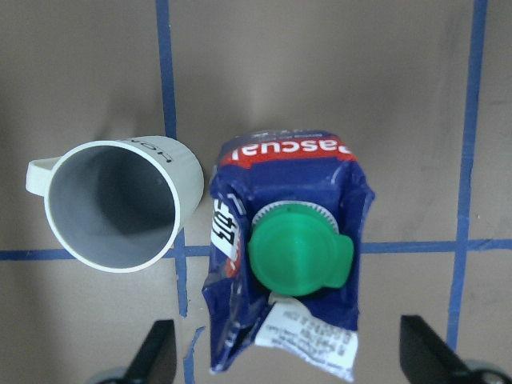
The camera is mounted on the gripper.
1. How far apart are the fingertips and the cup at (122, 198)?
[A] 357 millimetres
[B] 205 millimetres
[B]
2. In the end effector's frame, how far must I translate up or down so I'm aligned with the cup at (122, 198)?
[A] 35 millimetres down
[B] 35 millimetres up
[B]
